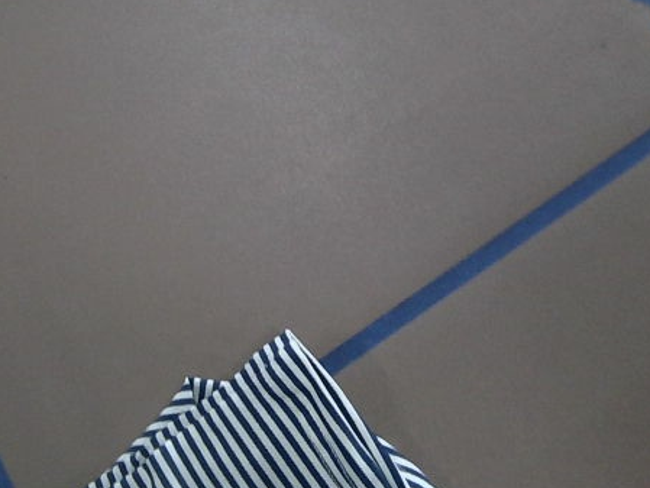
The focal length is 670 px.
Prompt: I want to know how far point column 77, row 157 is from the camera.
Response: Around 35.7 centimeters

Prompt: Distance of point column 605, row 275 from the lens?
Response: Around 30.8 centimeters

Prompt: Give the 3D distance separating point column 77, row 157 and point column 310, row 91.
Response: Around 13.1 centimeters

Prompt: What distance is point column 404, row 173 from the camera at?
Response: Around 33.5 centimeters

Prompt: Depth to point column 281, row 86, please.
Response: Around 35.9 centimeters

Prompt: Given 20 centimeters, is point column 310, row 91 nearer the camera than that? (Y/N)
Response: N

